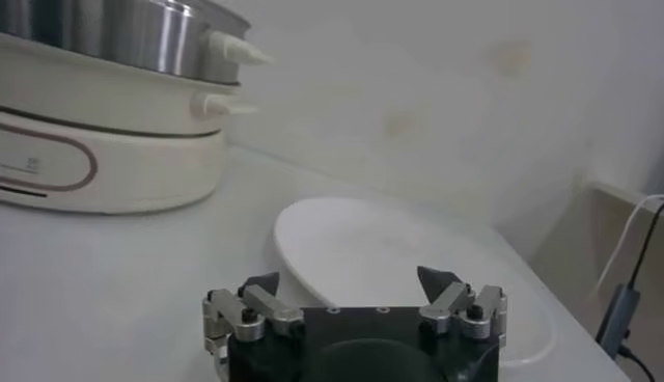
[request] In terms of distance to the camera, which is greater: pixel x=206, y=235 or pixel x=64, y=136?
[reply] pixel x=206, y=235
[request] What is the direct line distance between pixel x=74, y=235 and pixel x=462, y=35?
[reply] 65.7 centimeters
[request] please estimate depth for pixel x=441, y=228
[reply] 51.0 centimeters
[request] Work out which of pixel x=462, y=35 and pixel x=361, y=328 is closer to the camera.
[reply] pixel x=361, y=328
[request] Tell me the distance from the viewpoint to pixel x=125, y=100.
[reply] 30.5 centimeters
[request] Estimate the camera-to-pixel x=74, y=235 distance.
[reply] 29.8 centimeters
